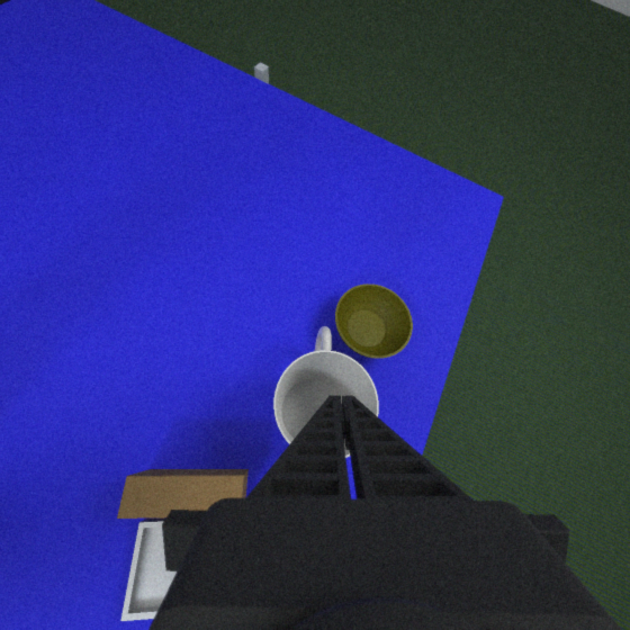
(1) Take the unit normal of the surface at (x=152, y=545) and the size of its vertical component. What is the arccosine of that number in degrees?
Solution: 0
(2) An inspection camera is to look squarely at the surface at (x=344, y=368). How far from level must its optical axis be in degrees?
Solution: 4
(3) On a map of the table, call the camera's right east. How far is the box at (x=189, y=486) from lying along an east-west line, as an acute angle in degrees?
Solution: 1
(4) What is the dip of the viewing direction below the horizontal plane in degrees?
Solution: 66
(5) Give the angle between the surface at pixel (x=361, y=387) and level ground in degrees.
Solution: 86
